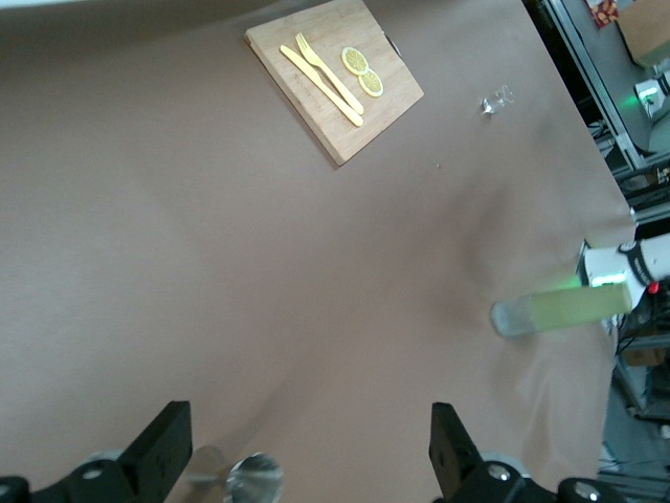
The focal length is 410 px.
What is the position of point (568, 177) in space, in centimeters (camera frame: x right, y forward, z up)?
(75.2, 131.6, 25.6)

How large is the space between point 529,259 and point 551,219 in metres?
0.227

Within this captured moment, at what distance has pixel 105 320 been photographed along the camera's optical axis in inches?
15.54

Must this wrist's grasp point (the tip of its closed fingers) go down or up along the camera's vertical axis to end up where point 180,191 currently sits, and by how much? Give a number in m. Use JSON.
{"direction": "up", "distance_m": 0.139}

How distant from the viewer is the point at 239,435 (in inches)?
17.53

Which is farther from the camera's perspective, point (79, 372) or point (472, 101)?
point (472, 101)

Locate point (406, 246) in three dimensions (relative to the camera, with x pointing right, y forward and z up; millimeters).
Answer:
(118, 708, 16)

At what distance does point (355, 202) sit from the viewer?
65.7cm

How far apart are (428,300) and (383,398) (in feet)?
0.654

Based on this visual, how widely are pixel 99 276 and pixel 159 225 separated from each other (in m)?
0.083

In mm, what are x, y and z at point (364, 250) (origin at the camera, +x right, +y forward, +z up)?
(41, 643, 8)

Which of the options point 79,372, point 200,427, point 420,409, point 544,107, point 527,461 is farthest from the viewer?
point 544,107

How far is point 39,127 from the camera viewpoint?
403 mm

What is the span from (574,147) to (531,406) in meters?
1.035

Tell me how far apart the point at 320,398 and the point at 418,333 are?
0.220 m

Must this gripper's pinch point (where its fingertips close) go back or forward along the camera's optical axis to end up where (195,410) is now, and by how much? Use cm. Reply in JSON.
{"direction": "forward", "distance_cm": 26.0}

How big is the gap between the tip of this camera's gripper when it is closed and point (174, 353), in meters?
0.311

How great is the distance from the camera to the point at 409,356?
0.643 m

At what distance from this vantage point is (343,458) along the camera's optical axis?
52.0 centimetres

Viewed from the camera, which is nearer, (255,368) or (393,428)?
(255,368)

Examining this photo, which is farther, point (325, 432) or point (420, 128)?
point (420, 128)

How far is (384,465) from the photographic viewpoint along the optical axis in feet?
1.823

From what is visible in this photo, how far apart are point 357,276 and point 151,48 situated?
0.408 meters

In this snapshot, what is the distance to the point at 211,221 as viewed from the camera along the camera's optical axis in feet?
1.619

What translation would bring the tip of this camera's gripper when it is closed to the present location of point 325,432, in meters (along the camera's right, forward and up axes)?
(-0.007, 0.348, -0.161)

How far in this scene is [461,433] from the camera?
12.5 cm

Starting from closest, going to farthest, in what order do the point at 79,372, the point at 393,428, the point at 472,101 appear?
1. the point at 79,372
2. the point at 393,428
3. the point at 472,101
